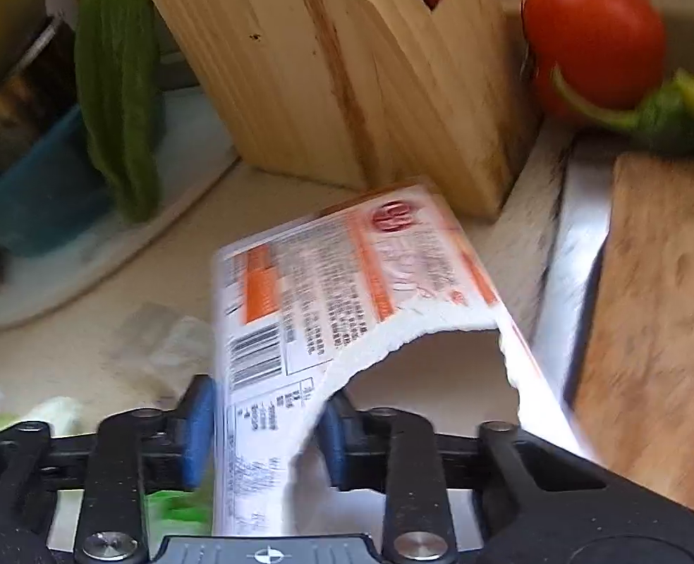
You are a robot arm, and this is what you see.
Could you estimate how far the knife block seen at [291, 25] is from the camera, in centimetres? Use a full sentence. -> The range from the camera to the knife block seen at [291, 25] is 17.3 centimetres.
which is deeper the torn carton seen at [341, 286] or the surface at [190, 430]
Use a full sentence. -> For the torn carton seen at [341, 286] versus the surface at [190, 430], the deeper object is the torn carton seen at [341, 286].
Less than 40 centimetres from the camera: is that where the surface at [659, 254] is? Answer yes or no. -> yes
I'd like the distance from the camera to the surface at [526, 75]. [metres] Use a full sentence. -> The camera is separated from the surface at [526, 75] by 0.205 metres.
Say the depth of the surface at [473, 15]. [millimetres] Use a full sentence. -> Measured from the camera, the surface at [473, 15] is 180 millimetres away.
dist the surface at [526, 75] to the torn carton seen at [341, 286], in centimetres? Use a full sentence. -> The 3D distance between the surface at [526, 75] and the torn carton seen at [341, 286] comes to 13.1 centimetres.
